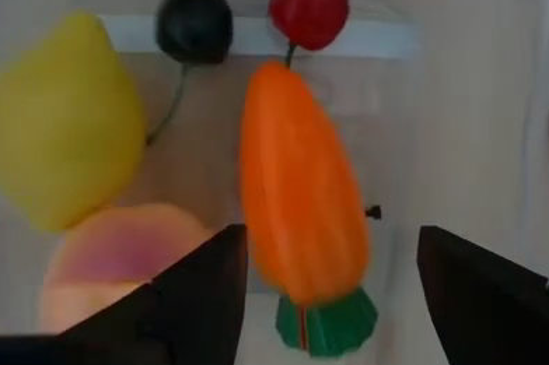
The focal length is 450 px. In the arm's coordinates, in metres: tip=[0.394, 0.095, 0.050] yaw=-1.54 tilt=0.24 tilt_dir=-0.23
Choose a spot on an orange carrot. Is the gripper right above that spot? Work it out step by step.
Orange carrot: pixel (299, 175)
Where the gripper would land: (328, 239)
Gap right in the image ≈ -0.008 m
Gap up in the image ≈ 0.017 m
Image right, in the arm's axes = (cos(yaw), sin(yaw)) = (cos(-1.54), sin(-1.54)) = (0.031, -1.000)
Image up, in the arm's axes = (-sin(yaw), cos(yaw)) = (1.000, 0.031)
Move = gap right * image right + gap up * image up = -0.008 * (0.031, -1.000) + 0.017 * (1.000, 0.031) = (0.017, 0.009) m
Target = tip + move = (0.394, 0.095) + (0.017, 0.009) = (0.411, 0.104) m
Distance to move = sqrt(0.017^2 + 0.009^2) = 0.019 m
Lined up (within 0.02 m)? 0.019 < 0.02, so yes
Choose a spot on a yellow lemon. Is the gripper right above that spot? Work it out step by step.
Yellow lemon: pixel (59, 119)
Where the gripper would land: (328, 239)
Gap right in the image ≈ -0.067 m
Gap up in the image ≈ 0.032 m
Image right, in the arm's axes = (cos(yaw), sin(yaw)) = (cos(-1.54), sin(-1.54)) = (0.031, -1.000)
Image up, in the arm's axes = (-sin(yaw), cos(yaw)) = (1.000, 0.031)
Move = gap right * image right + gap up * image up = -0.067 * (0.031, -1.000) + 0.032 * (1.000, 0.031) = (0.030, 0.068) m
Target = tip + move = (0.394, 0.095) + (0.030, 0.068) = (0.424, 0.163) m
Distance to move = sqrt(0.030^2 + 0.068^2) = 0.074 m
Lined up (within 0.02 m)? 0.074 >= 0.02, so no
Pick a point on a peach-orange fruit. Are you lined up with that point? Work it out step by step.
Peach-orange fruit: pixel (115, 259)
Where the gripper would land: (328, 239)
Gap right in the image ≈ -0.056 m
Gap up in the image ≈ -0.005 m
Image right, in the arm's axes = (cos(yaw), sin(yaw)) = (cos(-1.54), sin(-1.54)) = (0.031, -1.000)
Image up, in the arm's axes = (-sin(yaw), cos(yaw)) = (1.000, 0.031)
Move = gap right * image right + gap up * image up = -0.056 * (0.031, -1.000) + (-0.005) * (1.000, 0.031) = (-0.007, 0.056) m
Target = tip + move = (0.394, 0.095) + (-0.007, 0.056) = (0.387, 0.151) m
Distance to move = sqrt((-0.007)^2 + 0.056^2) = 0.056 m
Lined up (within 0.02 m)? 0.056 >= 0.02, so no
